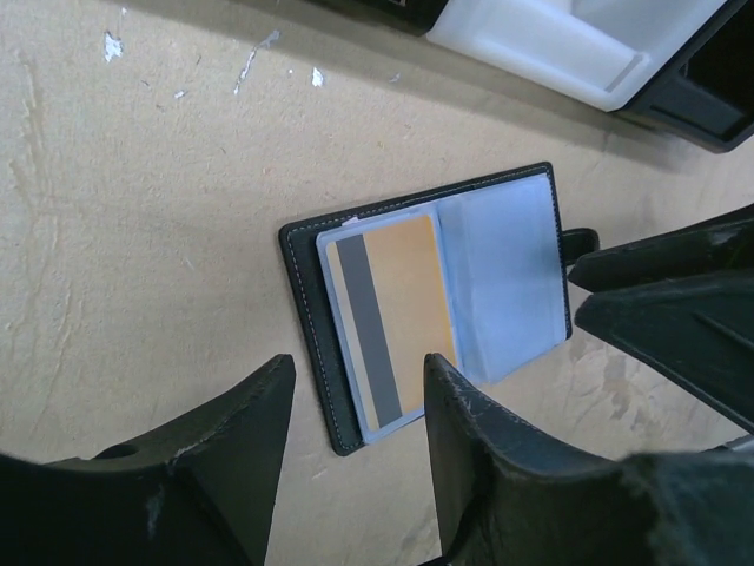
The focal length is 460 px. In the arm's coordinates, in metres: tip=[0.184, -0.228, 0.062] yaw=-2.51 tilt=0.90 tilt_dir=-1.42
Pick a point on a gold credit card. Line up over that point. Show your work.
Gold credit card: pixel (385, 271)
Where the gripper would land: (306, 342)
Error right in the image ~ 0.034 m
Error up in the image ~ 0.028 m
Image right, in the arm's axes = (cos(yaw), sin(yaw)) = (cos(-2.51), sin(-2.51)) = (-0.807, -0.590)
Image up, in the arm's axes = (-sin(yaw), cos(yaw)) = (0.590, -0.807)
Move = error right * image right + error up * image up = 0.034 * (-0.807, -0.590) + 0.028 * (0.590, -0.807) = (-0.011, -0.043) m
Goal = tip + move = (0.184, -0.228) + (-0.011, -0.043) = (0.173, -0.271) m
Distance to move = sqrt((-0.011)**2 + (-0.043)**2) = 0.044 m
Lined up to begin with (within 0.02 m)? 0.044 >= 0.02, so no
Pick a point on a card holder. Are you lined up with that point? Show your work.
Card holder: pixel (490, 229)
Where the gripper would land: (306, 342)
Error right in the image ~ 0.093 m
Error up in the image ~ 0.049 m
Image right, in the arm's axes = (cos(yaw), sin(yaw)) = (cos(-2.51), sin(-2.51)) = (-0.807, -0.590)
Image up, in the arm's axes = (-sin(yaw), cos(yaw)) = (0.590, -0.807)
Move = error right * image right + error up * image up = 0.093 * (-0.807, -0.590) + 0.049 * (0.590, -0.807) = (-0.046, -0.094) m
Goal = tip + move = (0.184, -0.228) + (-0.046, -0.094) = (0.138, -0.322) m
Distance to move = sqrt((-0.046)**2 + (-0.094)**2) = 0.105 m
Lined up (within 0.02 m)? 0.105 >= 0.02, so no
